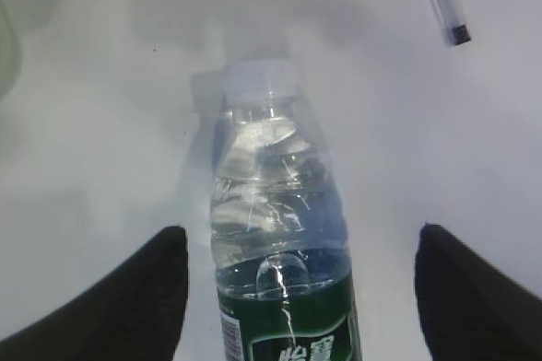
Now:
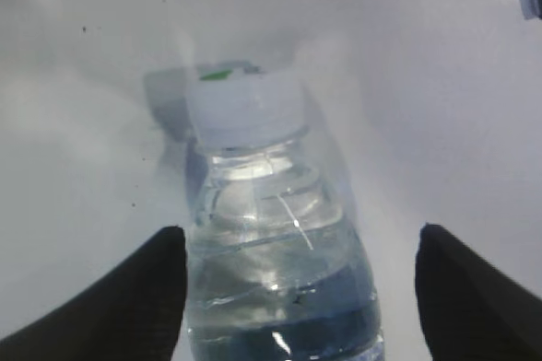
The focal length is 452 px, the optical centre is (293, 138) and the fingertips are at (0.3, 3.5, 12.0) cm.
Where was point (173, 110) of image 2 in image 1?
[208, 100]
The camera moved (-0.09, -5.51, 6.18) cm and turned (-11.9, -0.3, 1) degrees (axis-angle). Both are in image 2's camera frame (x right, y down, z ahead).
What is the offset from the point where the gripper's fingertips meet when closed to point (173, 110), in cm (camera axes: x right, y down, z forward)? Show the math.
Same point in image 1: (208, 100)
Lens distortion: small
Without the rotation = (208, 100) rotated by (11.9, 0.3, -1) degrees = (206, 4)
Parallax in y = 4 - 110 = -106 px
Pixels from centre = 4 - 138 = -134 px
Depth = (focal length * move down - pixels from centre * move ahead) / parallax = (452 * (-5.51) - (-134) * 6.18) / (-106) = (-2490.52 - (-828.12)) / (-106) = -1662.4 / (-106) = 15.7 cm
Right of the camera = (x - centre x) * depth / focal length = (173 - 293) * 15.7 / 452 = -4.2 cm
Down from the camera = (y - centre y) * depth / focal length = (110 - 138) * 15.7 / 452 = -1.0 cm
Offset = (right, down, depth) - fingertips = (-4.2, -1.0, 15.7) - (0.3, 3.5, 12.0) = (-4.5, -4.5, 3.7) cm
If I closed now, would that point be between the fingertips? no
